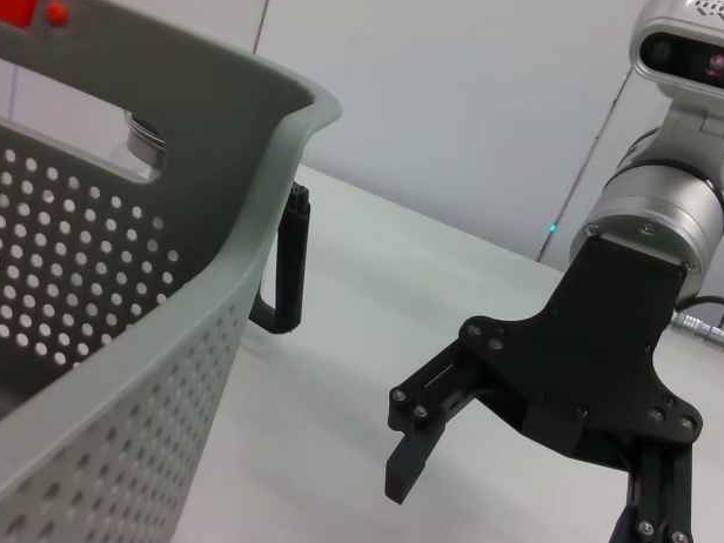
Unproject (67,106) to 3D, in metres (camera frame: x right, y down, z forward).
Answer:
(-0.215, -0.121, 0.526)

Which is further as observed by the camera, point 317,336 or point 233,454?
point 317,336

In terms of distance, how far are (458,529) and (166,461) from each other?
19.7 cm

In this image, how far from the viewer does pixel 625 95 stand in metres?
0.73

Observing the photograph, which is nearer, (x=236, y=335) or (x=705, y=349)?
(x=236, y=335)

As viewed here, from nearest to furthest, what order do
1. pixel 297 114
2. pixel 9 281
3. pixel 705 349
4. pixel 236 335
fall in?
1. pixel 297 114
2. pixel 236 335
3. pixel 9 281
4. pixel 705 349

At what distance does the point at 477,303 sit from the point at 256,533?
0.35 m

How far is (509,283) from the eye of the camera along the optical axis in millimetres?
692

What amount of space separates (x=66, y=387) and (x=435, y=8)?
68.8 cm

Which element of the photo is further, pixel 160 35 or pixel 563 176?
pixel 563 176

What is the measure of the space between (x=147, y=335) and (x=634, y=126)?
0.69m

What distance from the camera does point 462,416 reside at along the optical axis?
0.46 m

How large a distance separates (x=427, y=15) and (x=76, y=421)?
0.69m

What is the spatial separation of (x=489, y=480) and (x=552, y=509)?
0.04 meters

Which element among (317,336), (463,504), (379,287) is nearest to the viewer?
(463,504)

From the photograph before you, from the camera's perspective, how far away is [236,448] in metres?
0.36

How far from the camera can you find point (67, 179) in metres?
0.29

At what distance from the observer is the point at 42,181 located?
295 mm

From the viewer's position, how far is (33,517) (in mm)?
132

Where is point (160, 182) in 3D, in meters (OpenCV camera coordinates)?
(-0.079, -0.035, 0.281)

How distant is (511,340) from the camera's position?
27.6cm

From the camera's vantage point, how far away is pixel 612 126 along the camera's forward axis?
2.425ft

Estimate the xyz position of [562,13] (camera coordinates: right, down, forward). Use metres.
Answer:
(0.197, -0.254, 0.713)
